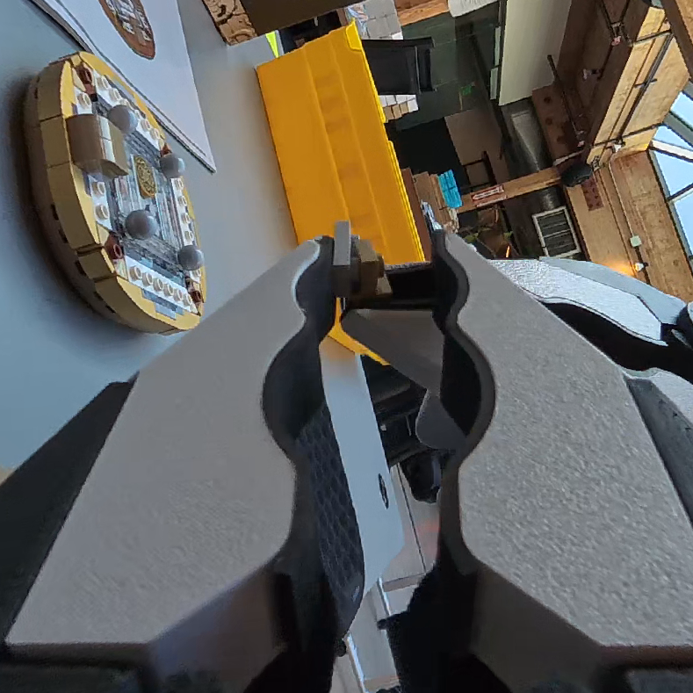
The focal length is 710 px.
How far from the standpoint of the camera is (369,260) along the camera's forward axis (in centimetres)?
14.1

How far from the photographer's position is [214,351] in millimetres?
102

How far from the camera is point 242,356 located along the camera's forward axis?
101 millimetres

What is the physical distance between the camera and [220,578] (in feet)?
0.236

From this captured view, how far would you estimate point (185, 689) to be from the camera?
6.3cm

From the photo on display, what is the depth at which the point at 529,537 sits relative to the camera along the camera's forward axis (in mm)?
74

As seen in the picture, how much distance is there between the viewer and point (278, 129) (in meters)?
0.653
